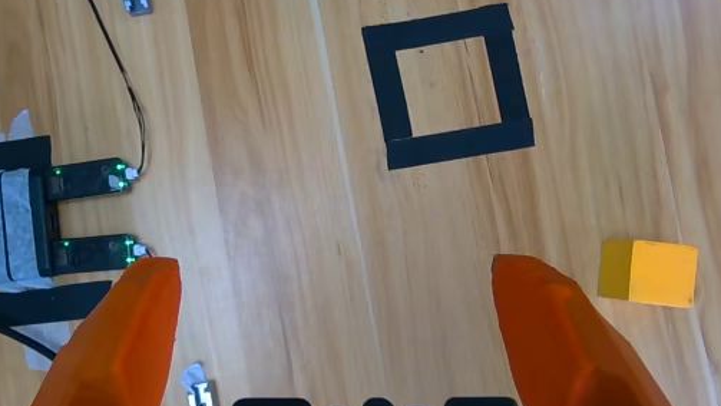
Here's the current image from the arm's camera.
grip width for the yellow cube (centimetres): 3.8
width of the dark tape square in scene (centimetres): 10.0
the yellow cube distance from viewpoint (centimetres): 34.0
